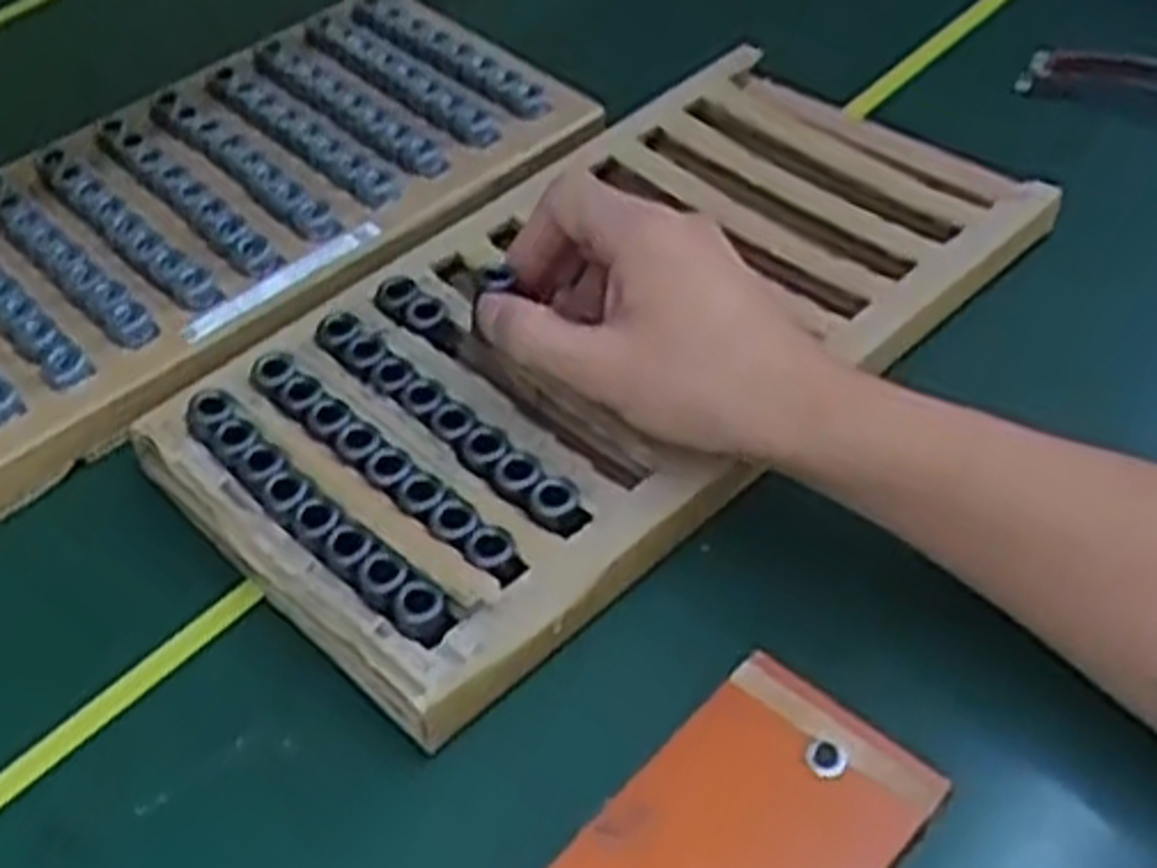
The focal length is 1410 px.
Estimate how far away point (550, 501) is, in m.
0.548
